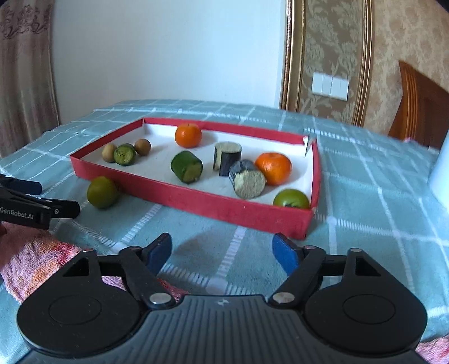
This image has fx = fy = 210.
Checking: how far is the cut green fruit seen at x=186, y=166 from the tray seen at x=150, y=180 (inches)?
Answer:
They're about 2.0 inches apart.
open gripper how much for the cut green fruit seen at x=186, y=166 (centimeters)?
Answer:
About 3.9 centimeters.
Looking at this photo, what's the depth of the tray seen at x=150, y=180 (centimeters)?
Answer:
It's 19.0 centimeters away.
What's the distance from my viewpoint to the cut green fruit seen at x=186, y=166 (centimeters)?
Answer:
Roughly 22.8 centimeters from the viewpoint.
